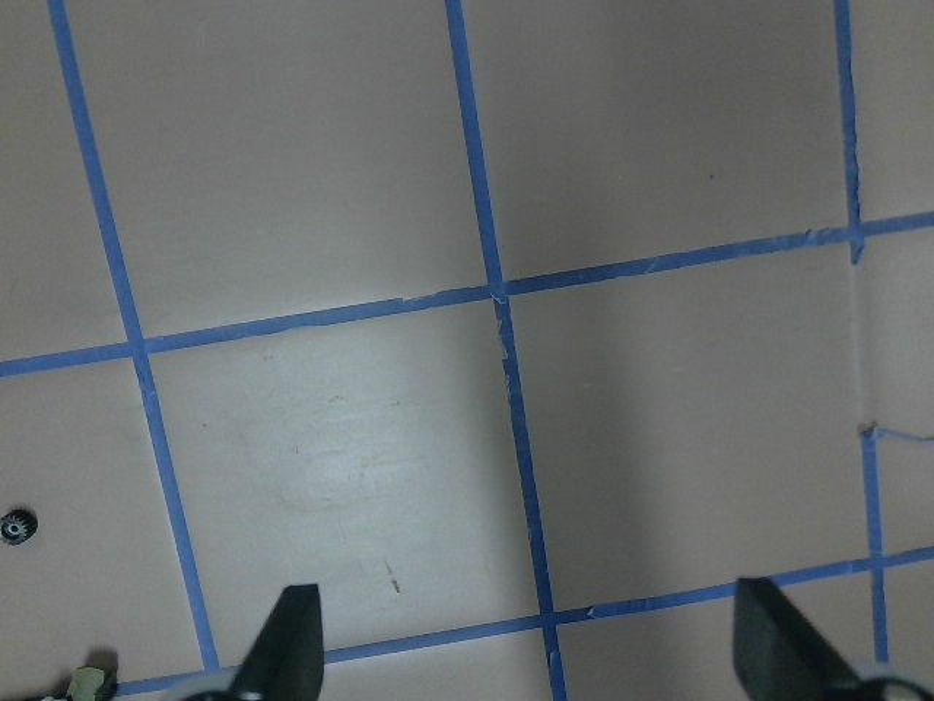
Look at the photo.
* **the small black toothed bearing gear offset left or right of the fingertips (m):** 0.318 to the left
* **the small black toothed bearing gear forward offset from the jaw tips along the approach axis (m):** 0.284
